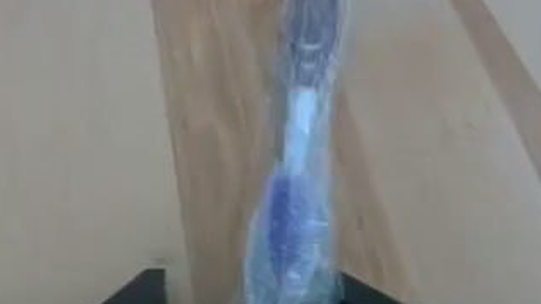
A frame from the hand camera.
The point at (184, 117) sits deeper in the scene than the point at (16, 277), by 29 millimeters.
The distance between the lens and the point at (38, 121) is 123 millimeters.
Between the point at (533, 64) and the plastic-wrapped toothbrush near (303, 146), the one closer to the camera is the plastic-wrapped toothbrush near (303, 146).
The camera is separated from the point at (296, 275) by 100 millimeters.
